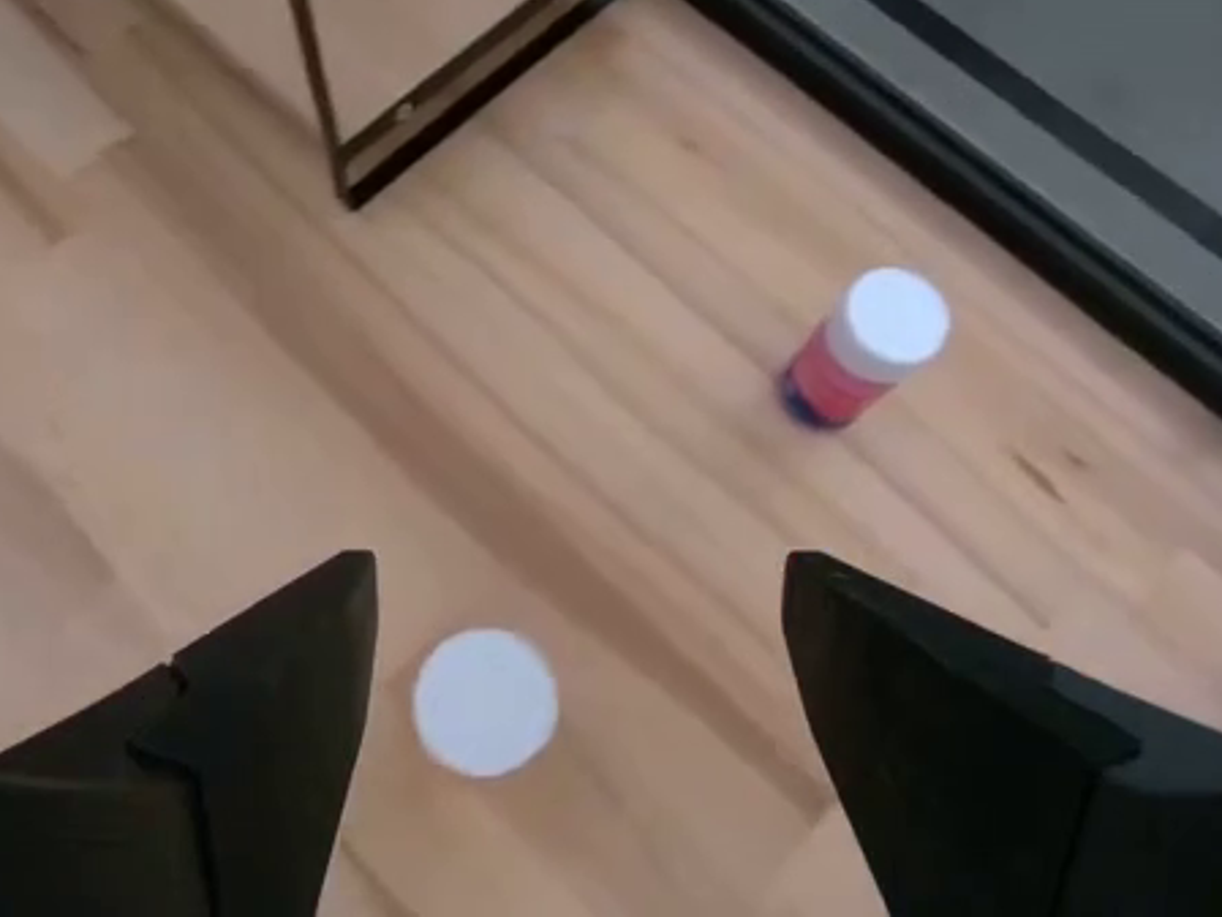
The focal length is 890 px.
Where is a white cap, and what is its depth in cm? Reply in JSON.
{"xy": [488, 687], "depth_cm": 28.1}
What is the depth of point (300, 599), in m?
0.09
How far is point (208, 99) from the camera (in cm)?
42.8
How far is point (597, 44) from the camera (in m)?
0.45
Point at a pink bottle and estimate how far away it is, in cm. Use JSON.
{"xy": [880, 336], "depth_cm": 31.3}
